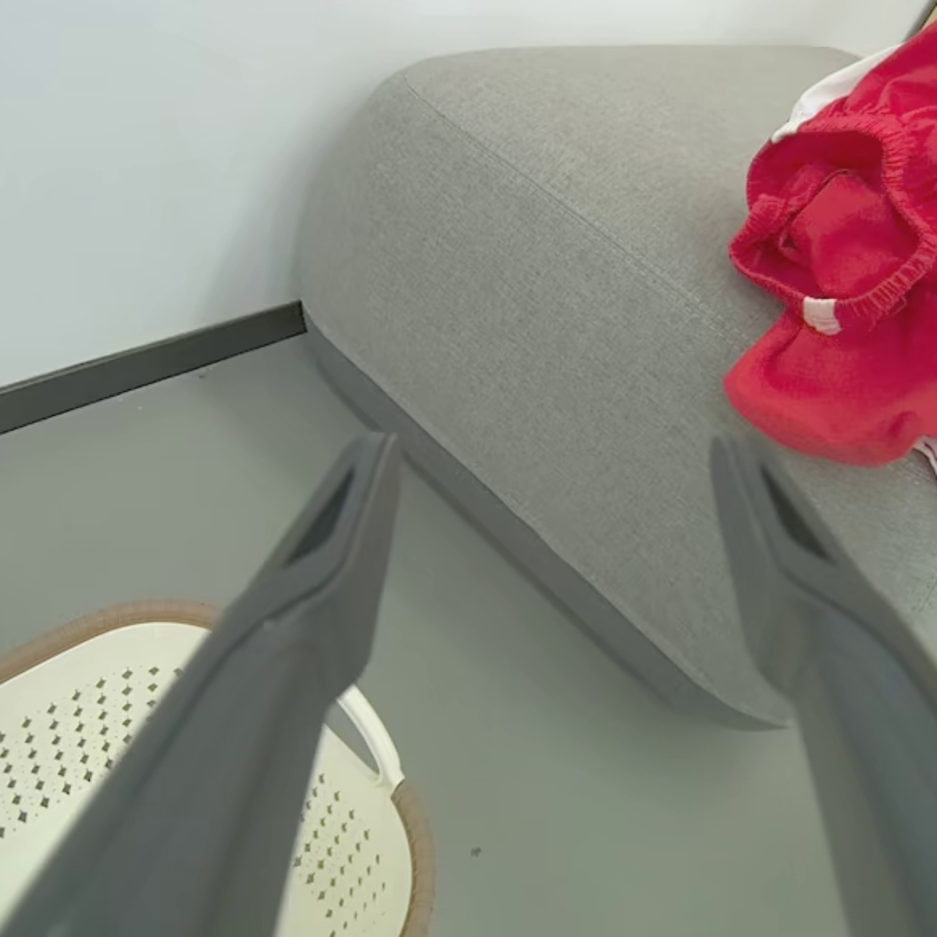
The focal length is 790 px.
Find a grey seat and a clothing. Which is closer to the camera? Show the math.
Grey seat: pixel (540, 314), depth ≈ 52.5 cm
Clothing: pixel (904, 354), depth ≈ 44.4 cm
Depths: 44.4 < 52.5
Answer: clothing
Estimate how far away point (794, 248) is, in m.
0.464
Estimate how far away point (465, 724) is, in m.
0.572
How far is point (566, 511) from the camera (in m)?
0.561
